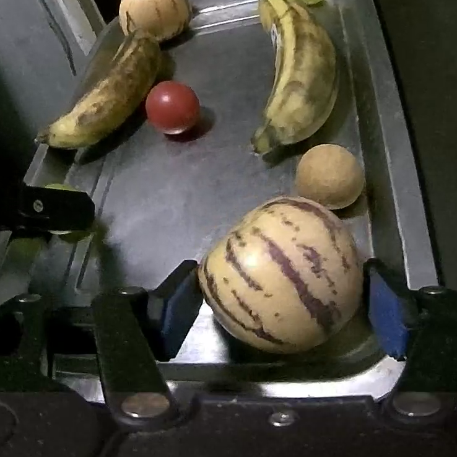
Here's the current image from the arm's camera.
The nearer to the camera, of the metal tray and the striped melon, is the striped melon.
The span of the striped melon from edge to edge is 43 millimetres.
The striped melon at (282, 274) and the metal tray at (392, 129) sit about 112 millimetres from each other.
